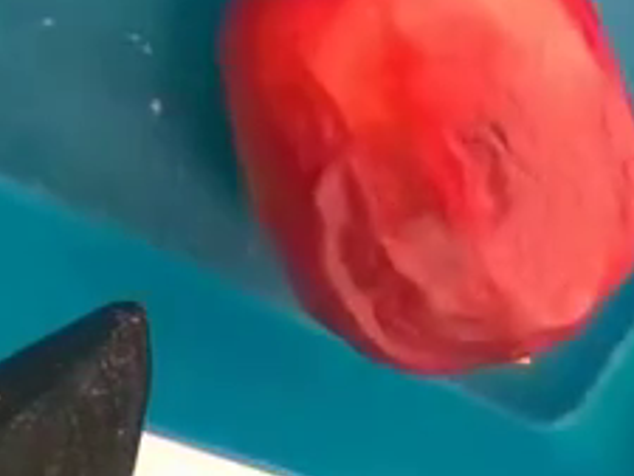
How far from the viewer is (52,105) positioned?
0.598ft

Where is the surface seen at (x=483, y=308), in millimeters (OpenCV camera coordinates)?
(28, 12, 154)

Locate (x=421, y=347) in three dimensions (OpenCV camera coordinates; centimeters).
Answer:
(1.8, 1.9, 16.0)

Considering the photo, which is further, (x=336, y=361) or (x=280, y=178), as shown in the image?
(x=336, y=361)

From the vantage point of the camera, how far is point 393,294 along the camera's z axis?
0.154m

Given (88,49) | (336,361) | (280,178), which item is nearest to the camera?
(280,178)

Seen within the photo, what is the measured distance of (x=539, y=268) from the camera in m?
0.155

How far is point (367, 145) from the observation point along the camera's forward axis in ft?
0.472

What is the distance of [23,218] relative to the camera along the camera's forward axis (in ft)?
0.603

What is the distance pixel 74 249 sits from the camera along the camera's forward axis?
187 millimetres

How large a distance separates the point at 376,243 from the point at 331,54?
0.032m

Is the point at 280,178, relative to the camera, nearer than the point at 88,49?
Yes

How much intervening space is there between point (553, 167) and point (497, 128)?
0.045 feet

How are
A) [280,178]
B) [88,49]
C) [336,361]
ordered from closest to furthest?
[280,178]
[88,49]
[336,361]

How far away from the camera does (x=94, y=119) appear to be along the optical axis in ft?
0.612

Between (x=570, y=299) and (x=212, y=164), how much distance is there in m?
0.083

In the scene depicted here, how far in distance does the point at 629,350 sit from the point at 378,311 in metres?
0.137

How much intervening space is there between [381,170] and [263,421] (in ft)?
0.210

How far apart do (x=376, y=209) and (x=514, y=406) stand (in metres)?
0.129

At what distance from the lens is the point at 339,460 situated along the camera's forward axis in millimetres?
190

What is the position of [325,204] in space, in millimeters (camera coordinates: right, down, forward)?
(2, -6, 149)

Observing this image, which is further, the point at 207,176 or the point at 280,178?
the point at 207,176

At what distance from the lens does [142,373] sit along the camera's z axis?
10.4cm
